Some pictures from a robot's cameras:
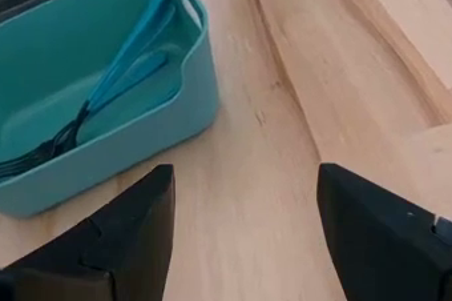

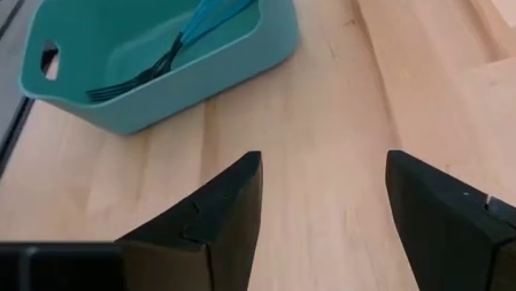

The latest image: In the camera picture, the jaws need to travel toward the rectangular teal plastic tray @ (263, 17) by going up.
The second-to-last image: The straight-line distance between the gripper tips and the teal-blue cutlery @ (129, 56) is 10 inches.
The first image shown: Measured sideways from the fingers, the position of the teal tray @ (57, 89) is 6 inches to the left.
